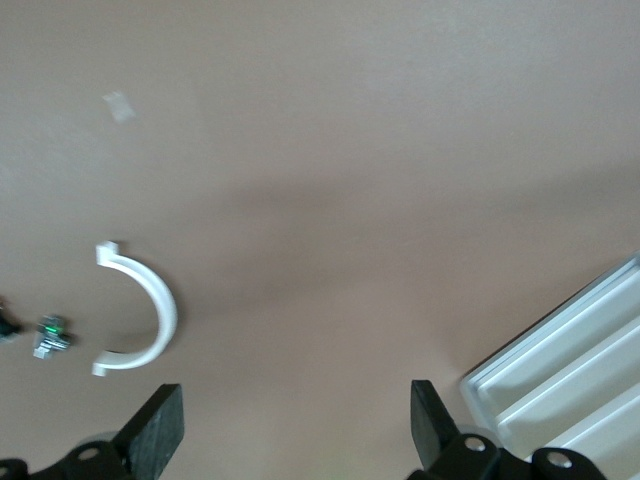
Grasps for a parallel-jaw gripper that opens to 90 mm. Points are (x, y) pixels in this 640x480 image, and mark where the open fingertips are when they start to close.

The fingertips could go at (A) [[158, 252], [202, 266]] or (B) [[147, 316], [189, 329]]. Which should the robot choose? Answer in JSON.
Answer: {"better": "B", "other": "misses"}

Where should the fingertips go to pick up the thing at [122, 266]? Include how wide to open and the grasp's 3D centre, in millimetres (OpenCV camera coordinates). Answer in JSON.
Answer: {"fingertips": [[157, 319], [182, 323]], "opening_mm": 35, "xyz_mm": [-208, 105, 523]}

